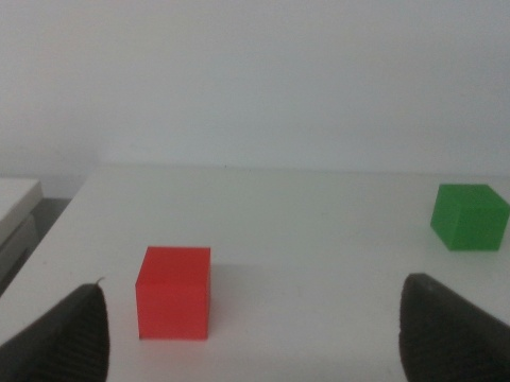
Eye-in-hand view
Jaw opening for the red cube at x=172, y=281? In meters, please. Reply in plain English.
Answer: The true width of the red cube at x=172, y=281 is 0.051 m.
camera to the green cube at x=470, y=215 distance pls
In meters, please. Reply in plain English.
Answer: The green cube at x=470, y=215 sits 0.463 m from the camera.
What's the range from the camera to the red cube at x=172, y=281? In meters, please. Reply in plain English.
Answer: The red cube at x=172, y=281 lies at roughly 0.339 m from the camera.
